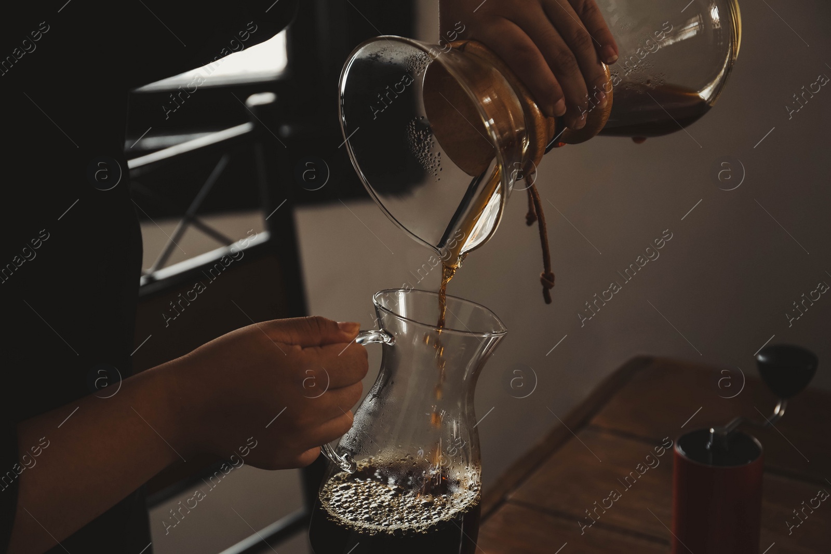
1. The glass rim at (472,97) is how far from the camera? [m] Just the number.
0.572
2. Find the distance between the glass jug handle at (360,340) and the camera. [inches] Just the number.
24.6
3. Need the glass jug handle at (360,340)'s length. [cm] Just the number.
7.6
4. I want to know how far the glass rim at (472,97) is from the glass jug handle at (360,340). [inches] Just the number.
5.8
